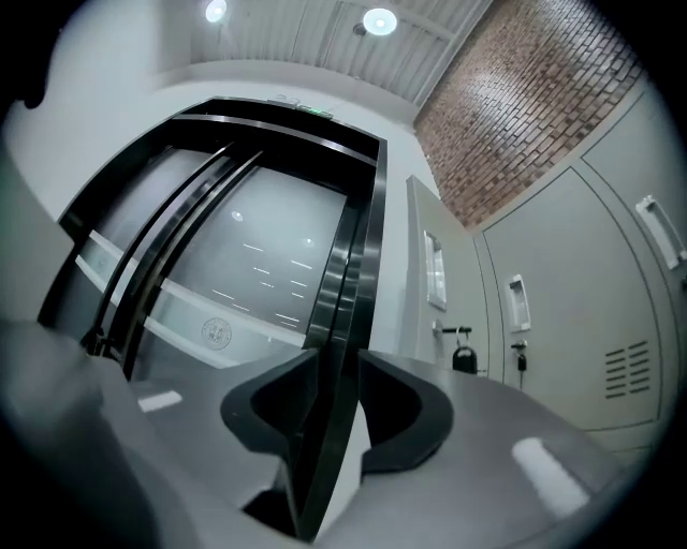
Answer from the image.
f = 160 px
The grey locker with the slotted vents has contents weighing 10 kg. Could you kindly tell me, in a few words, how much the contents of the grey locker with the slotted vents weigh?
They weigh 10 kg.

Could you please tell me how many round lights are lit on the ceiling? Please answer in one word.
Two

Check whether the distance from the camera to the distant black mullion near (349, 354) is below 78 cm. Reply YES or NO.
YES

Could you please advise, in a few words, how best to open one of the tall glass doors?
Grip its long bar handle.

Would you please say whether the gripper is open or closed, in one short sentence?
The gripper is slightly open.

